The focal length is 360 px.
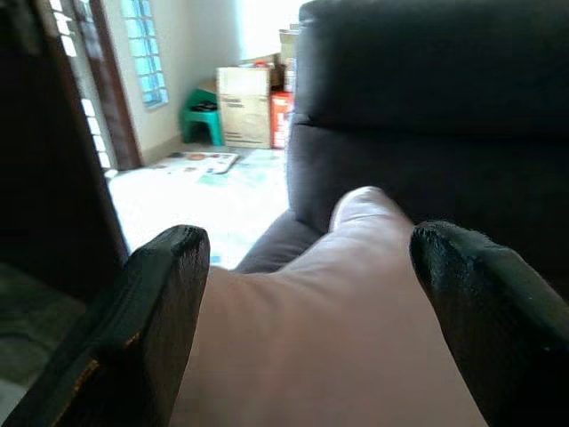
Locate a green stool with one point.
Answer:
(202,116)

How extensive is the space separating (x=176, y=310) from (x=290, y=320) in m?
0.180

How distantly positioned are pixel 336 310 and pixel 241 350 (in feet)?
0.265

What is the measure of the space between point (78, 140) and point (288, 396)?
0.828m

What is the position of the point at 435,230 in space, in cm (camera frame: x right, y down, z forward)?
(3.7, 0.4, 8.9)

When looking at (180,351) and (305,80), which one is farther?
(305,80)

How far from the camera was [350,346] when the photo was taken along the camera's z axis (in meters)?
0.242

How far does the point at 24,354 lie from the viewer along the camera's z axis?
33.63 inches

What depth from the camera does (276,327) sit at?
237 millimetres

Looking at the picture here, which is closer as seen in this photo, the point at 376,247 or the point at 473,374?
the point at 473,374

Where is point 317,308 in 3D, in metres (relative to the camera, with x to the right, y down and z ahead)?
(0.023, 0.069, 0.263)

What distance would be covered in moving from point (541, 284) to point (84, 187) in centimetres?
100.0

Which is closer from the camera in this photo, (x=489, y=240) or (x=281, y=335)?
(x=489, y=240)

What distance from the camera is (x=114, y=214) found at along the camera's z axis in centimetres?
93.1

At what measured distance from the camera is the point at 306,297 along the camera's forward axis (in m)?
0.270

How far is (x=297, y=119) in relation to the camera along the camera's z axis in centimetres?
65.9

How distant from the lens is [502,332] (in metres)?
0.065

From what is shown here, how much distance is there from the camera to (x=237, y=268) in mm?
596
